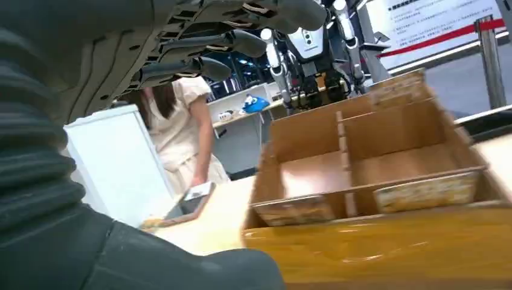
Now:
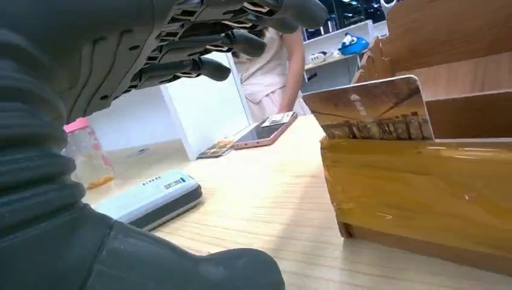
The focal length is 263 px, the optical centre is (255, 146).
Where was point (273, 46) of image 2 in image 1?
[185, 119]
